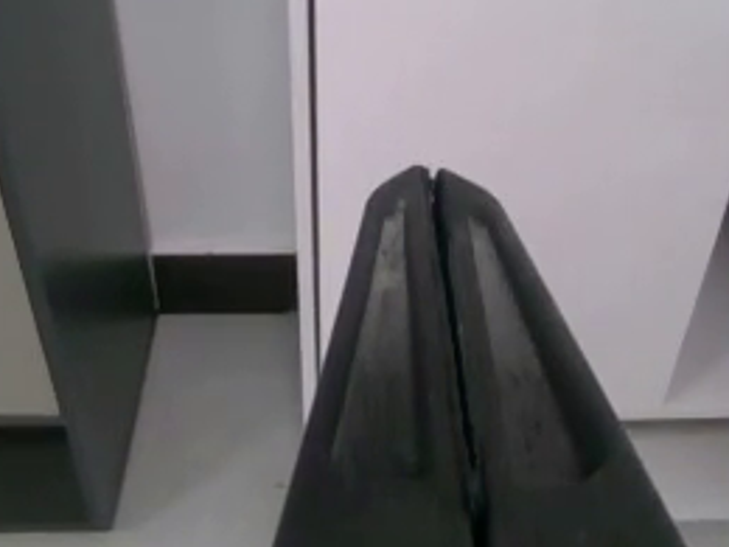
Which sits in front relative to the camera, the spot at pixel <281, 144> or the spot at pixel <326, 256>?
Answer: the spot at pixel <326, 256>
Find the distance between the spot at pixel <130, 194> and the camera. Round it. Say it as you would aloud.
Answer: seventy-six centimetres
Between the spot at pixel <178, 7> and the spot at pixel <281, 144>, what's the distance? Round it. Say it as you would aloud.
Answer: fourteen centimetres
